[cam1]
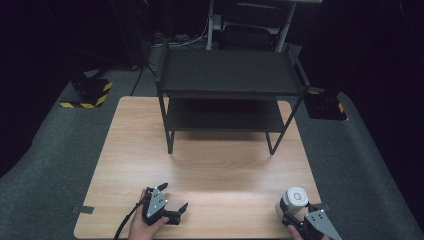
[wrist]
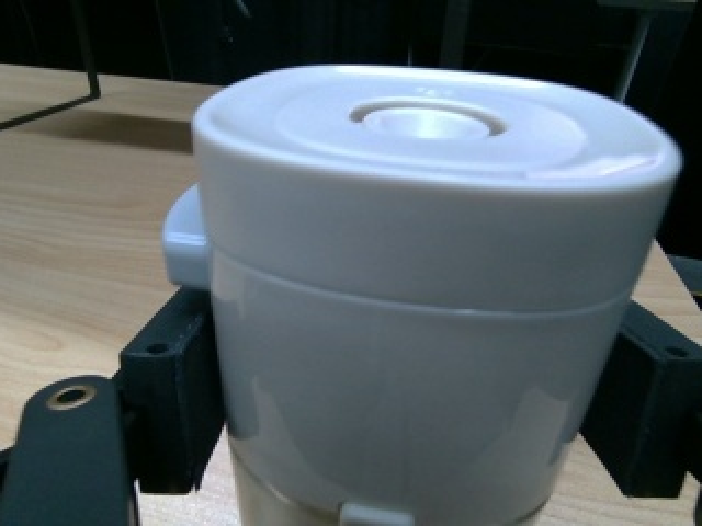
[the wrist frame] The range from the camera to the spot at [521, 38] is 104.0 centimetres.
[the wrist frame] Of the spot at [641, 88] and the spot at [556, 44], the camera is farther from the spot at [641, 88].
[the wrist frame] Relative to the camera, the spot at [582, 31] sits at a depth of 102.1 centimetres.
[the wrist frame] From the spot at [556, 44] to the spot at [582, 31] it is 5.6 centimetres.
